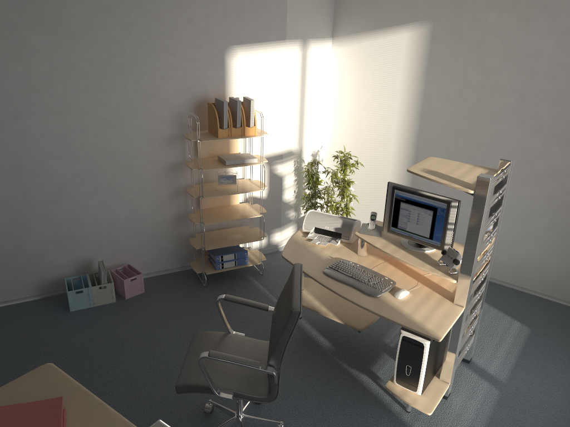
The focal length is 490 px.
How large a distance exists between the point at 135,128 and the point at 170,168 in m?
0.47

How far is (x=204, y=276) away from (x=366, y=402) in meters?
2.09

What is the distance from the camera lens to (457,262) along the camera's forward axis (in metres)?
3.04

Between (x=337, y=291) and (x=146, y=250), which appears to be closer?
(x=337, y=291)

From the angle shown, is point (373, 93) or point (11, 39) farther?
point (373, 93)

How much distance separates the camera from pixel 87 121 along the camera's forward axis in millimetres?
3988

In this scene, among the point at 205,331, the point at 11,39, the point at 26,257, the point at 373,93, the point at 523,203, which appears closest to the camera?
the point at 205,331

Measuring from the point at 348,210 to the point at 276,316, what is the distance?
98.9 inches

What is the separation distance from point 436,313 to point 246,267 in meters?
2.36

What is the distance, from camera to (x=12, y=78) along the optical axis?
3651 millimetres

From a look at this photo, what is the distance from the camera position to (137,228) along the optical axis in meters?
4.50

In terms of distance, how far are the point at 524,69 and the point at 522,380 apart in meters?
2.49

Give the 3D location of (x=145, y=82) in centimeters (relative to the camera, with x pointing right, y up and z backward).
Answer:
(-116, 108, -408)

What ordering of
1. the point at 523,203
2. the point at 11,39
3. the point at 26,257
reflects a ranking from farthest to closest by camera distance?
the point at 523,203 > the point at 26,257 > the point at 11,39

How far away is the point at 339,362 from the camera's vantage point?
3.63 m

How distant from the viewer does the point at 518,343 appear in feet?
12.8

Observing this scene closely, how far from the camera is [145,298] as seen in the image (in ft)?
14.3

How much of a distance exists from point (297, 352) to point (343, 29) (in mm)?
3221

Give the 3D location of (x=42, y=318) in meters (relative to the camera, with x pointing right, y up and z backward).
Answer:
(-1.99, -0.86, -4.04)

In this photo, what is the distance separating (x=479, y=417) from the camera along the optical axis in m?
3.18

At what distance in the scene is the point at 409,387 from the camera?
3.16 m

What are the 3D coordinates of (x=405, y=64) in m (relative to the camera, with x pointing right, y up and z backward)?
(1.15, 1.42, -4.72)

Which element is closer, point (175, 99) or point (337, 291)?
point (337, 291)
